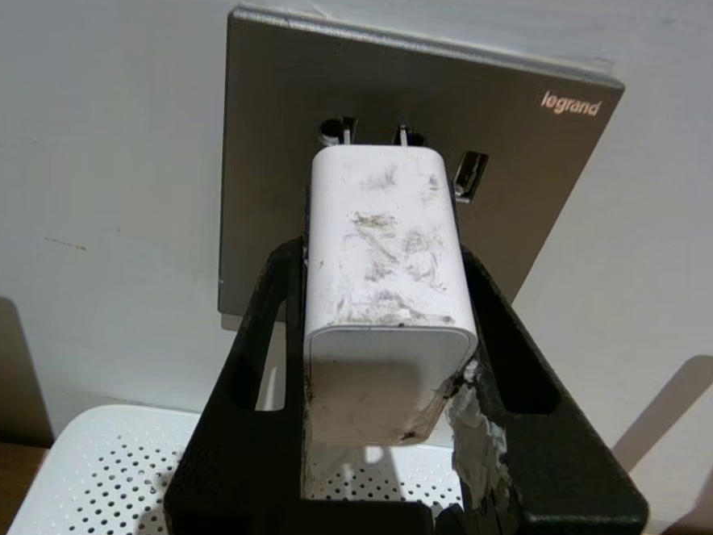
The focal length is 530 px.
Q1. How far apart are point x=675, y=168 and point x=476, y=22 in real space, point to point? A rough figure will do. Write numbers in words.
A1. sixty-four millimetres

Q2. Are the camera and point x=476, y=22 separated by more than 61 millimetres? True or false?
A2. true

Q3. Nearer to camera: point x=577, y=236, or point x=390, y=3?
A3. point x=390, y=3

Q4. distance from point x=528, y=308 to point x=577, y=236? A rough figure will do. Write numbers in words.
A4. twenty-nine millimetres

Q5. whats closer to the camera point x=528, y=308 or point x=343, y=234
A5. point x=343, y=234

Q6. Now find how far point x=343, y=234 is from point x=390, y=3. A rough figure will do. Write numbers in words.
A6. fifty-two millimetres

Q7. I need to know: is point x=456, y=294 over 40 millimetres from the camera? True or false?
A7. true

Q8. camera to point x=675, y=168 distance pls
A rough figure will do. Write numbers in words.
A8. one hundred thirty-six millimetres

